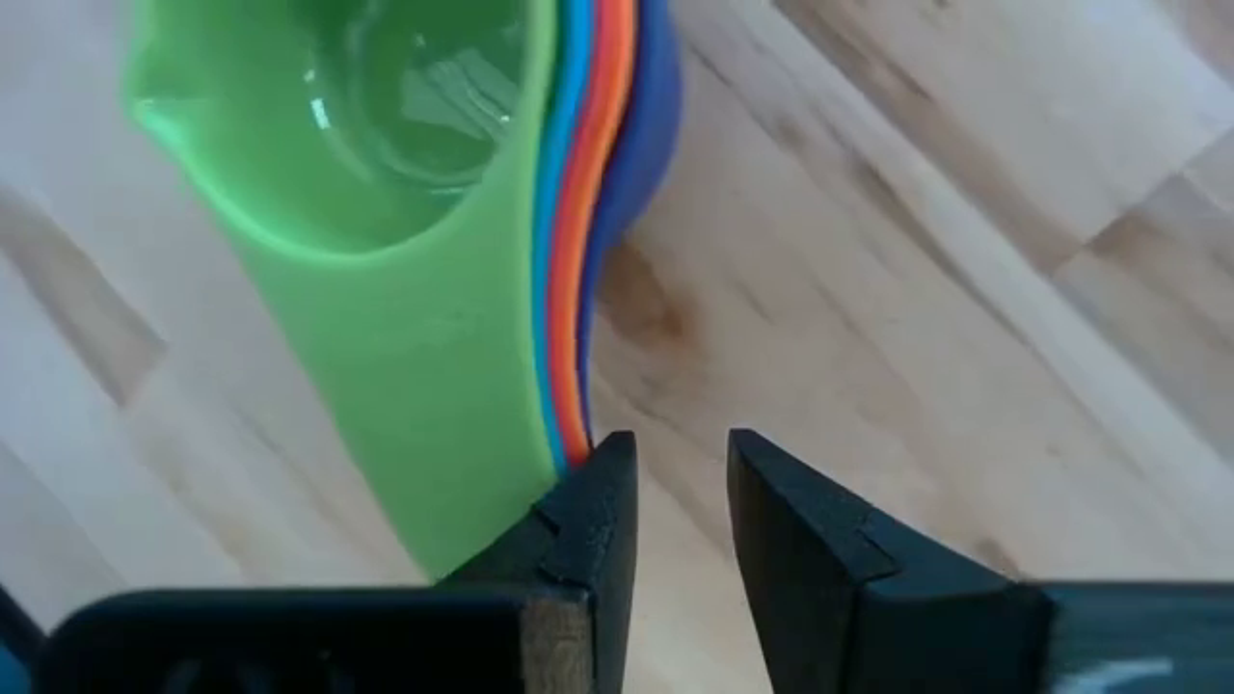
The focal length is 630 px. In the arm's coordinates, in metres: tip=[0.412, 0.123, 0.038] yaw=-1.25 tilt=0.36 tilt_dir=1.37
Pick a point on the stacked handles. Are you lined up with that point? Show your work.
Stacked handles: pixel (571, 386)
Going straight down, the gripper lands at: (728, 396)
Offset right in the image ~ -0.015 m
Offset up in the image ~ 0.015 m
Image right, in the arm's axes = (cos(yaw), sin(yaw)) = (cos(-1.25), sin(-1.25)) = (0.315, -0.949)
Image up, in the arm's axes = (-sin(yaw), cos(yaw)) = (0.949, 0.315)
Move = offset right * image right + offset up * image up = -0.015 * (0.315, -0.949) + 0.015 * (0.949, 0.315) = (0.010, 0.019) m
New position = tip + move = (0.412, 0.123) + (0.010, 0.019) = (0.422, 0.142) m
Distance to move = sqrt(0.010**2 + 0.019**2) = 0.021 m
Lined up (within 0.02 m)? 0.021 >= 0.02, so no
